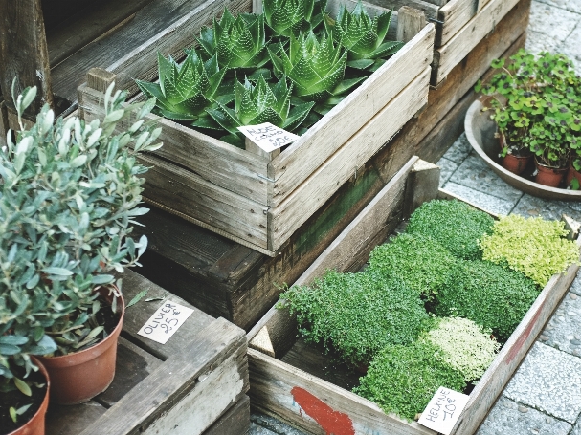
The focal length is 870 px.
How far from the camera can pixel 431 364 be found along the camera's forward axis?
3.10 metres

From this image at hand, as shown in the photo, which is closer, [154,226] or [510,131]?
[154,226]

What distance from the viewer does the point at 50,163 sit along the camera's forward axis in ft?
8.03

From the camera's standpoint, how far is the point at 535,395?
11.3ft

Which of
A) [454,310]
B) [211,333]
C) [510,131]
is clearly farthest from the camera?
[510,131]

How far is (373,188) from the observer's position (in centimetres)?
389

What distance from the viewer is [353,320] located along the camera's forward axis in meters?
3.21

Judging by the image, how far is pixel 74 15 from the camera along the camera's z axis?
13.2ft

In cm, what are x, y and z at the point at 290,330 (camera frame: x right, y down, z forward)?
(0, 44, 344)

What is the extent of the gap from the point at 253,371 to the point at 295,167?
30.2 inches

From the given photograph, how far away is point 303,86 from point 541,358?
1.46m

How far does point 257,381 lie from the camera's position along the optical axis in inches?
127

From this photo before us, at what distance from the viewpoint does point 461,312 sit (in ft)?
11.3

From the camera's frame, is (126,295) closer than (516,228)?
Yes

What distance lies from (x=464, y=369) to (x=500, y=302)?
1.25ft

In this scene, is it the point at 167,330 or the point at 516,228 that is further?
the point at 516,228

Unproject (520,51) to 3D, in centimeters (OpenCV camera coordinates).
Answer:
(114, -83, 438)

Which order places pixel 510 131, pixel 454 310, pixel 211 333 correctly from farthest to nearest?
pixel 510 131
pixel 454 310
pixel 211 333

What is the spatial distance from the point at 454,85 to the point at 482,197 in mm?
575

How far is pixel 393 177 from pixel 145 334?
151cm

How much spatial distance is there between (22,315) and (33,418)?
0.30 meters

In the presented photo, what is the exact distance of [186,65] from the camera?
3.28m

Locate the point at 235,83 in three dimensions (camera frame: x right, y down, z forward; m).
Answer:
(-0.20, -0.50, 3.23)
